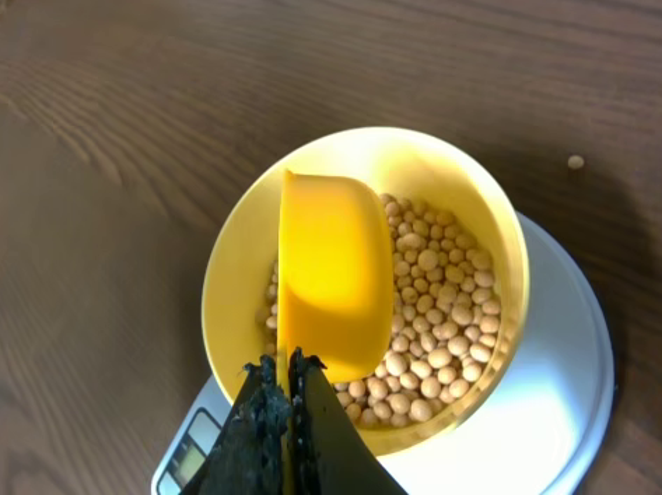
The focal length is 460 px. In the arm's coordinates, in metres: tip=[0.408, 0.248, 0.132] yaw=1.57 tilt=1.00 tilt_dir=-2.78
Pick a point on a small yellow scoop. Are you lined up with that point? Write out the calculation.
Small yellow scoop: at (335, 285)
Spot straight below the gripper: (384, 436)
Error right in the image ≈ 0.012 m (measured in the arm's xy plane; from this camera angle, the point appears left of the landing spot)
Error up in the image ≈ 0.028 m
Image right, in the arm's axes = (cos(yaw), sin(yaw)) = (cos(1.57), sin(1.57)) = (0.001, 1.000)
Image up, in the arm's axes = (-sin(yaw), cos(yaw)) = (-1.000, 0.001)
Move = error right * image right + error up * image up = 0.012 * (0.001, 1.000) + 0.028 * (-1.000, 0.001) = (-0.028, 0.012) m
New position = tip + move = (0.408, 0.248) + (-0.028, 0.012) = (0.380, 0.260) m
Distance to move = sqrt((-0.028)^2 + 0.012^2) = 0.030 m
Lined up (within 0.02 m)? 0.030 >= 0.02, so no
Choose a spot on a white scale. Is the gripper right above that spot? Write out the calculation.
White scale: at (521, 450)
Spot straight below the gripper: (384, 436)
Error right in the image ≈ 0.041 m
Error up in the image ≈ -0.005 m
Image right, in the arm's axes = (cos(yaw), sin(yaw)) = (cos(1.57), sin(1.57)) = (0.001, 1.000)
Image up, in the arm's axes = (-sin(yaw), cos(yaw)) = (-1.000, 0.001)
Move = error right * image right + error up * image up = 0.041 * (0.001, 1.000) + (-0.005) * (-1.000, 0.001) = (0.005, 0.041) m
New position = tip + move = (0.408, 0.248) + (0.005, 0.041) = (0.413, 0.289) m
Distance to move = sqrt(0.005^2 + 0.041^2) = 0.041 m
Lined up (within 0.02 m)? 0.041 >= 0.02, so no
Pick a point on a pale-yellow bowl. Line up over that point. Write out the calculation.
Pale-yellow bowl: at (399, 160)
Spot straight below the gripper: (384, 436)
Error right in the image ≈ 0.022 m
Error up in the image ≈ 0.096 m
Image right, in the arm's axes = (cos(yaw), sin(yaw)) = (cos(1.57), sin(1.57)) = (0.001, 1.000)
Image up, in the arm's axes = (-sin(yaw), cos(yaw)) = (-1.000, 0.001)
Move = error right * image right + error up * image up = 0.022 * (0.001, 1.000) + 0.096 * (-1.000, 0.001) = (-0.096, 0.022) m
New position = tip + move = (0.408, 0.248) + (-0.096, 0.022) = (0.312, 0.270) m
Distance to move = sqrt((-0.096)^2 + 0.022^2) = 0.098 m
Lined up already (within 0.02 m)? 0.098 >= 0.02, so no
